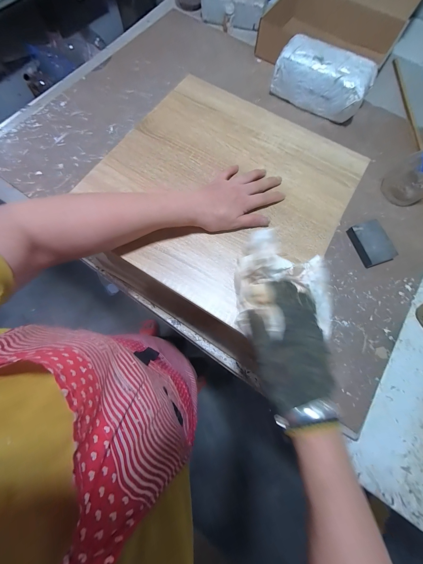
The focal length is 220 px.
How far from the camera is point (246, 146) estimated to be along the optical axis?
1.331 ft

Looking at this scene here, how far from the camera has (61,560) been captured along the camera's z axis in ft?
0.408

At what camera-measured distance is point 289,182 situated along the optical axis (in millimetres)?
386

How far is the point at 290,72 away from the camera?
58.3 cm

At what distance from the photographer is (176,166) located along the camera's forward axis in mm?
386

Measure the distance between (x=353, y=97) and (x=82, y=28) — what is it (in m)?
1.624

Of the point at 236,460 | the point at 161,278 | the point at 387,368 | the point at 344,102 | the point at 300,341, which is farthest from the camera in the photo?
the point at 236,460

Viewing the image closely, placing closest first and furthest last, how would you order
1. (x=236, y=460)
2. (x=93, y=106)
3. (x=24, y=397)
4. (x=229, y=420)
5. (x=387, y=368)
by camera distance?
(x=24, y=397) → (x=387, y=368) → (x=93, y=106) → (x=236, y=460) → (x=229, y=420)

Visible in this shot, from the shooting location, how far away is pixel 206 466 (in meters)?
1.057

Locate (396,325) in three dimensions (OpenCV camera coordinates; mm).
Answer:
(396, 92, 473)

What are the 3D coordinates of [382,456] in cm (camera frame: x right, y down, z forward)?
(31.9, 32.5, 41.3)

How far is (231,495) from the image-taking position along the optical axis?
92.9cm

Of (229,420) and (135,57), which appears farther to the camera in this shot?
(229,420)

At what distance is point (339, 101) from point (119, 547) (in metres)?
0.874

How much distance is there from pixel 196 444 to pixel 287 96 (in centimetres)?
149.1

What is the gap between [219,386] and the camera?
4.160 feet

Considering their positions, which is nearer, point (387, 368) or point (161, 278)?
point (161, 278)

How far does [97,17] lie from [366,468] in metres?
2.244

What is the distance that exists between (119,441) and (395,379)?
1.751ft

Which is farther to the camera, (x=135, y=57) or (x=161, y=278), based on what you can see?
(x=135, y=57)

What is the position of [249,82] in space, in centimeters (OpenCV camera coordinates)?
(12.1, -63.0, 70.0)

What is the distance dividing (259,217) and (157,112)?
0.960 feet

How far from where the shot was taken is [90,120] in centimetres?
62.9
